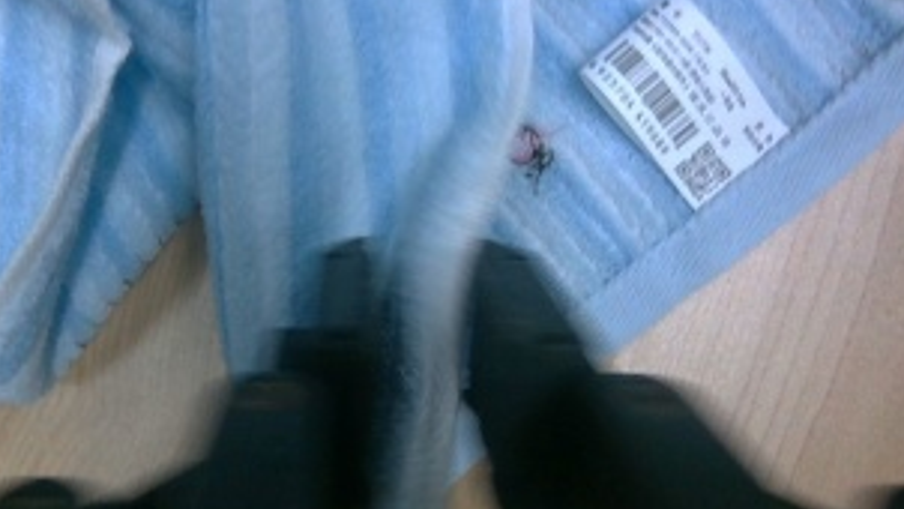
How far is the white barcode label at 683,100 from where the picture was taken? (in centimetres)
roughly 15 centimetres
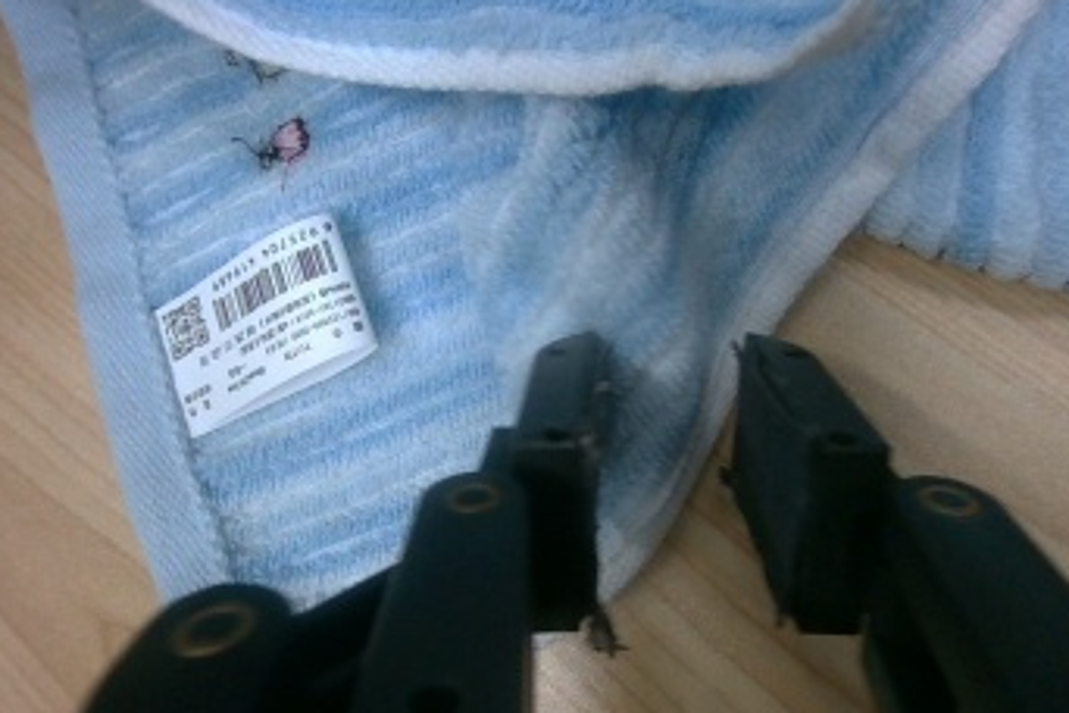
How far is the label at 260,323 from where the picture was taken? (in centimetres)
roughly 13 centimetres
